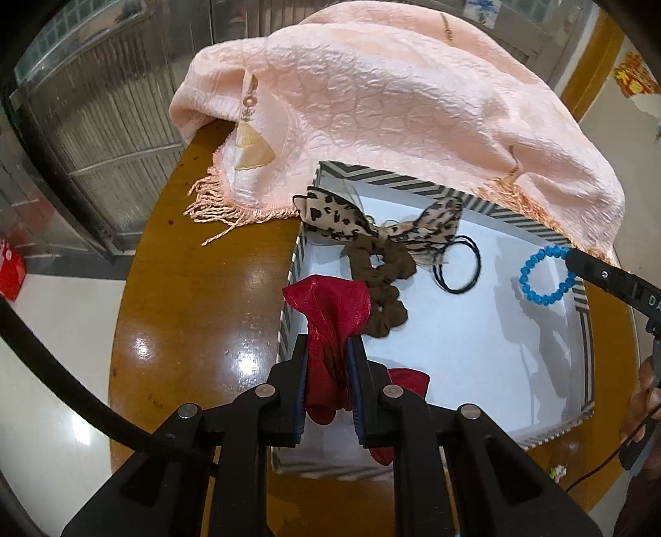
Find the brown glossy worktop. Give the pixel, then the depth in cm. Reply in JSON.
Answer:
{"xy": [198, 298], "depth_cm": 18.1}

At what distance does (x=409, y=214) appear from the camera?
0.228m

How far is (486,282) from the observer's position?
0.693ft

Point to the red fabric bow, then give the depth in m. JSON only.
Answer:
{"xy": [331, 314], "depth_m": 0.115}

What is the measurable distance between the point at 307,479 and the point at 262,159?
0.830 ft

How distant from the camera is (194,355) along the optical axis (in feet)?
0.537

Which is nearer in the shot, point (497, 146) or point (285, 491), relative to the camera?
point (285, 491)

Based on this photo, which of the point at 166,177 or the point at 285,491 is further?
the point at 166,177

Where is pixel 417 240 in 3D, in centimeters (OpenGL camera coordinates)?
(7.0, 3.0, -19.7)

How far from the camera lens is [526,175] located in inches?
10.67

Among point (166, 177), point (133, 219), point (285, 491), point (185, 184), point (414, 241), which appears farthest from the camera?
point (133, 219)

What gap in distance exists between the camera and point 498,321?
197 millimetres

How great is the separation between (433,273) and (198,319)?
0.196 meters

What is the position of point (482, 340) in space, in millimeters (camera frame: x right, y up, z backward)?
(131, -55, -188)

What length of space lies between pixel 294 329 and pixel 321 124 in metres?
0.215

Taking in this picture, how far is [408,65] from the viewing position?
176 millimetres

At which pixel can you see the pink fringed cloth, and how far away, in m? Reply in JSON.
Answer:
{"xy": [393, 108], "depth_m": 0.212}

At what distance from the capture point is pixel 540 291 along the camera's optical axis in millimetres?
218

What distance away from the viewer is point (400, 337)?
0.597ft

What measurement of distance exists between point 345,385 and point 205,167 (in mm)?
260

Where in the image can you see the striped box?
(587, 364)
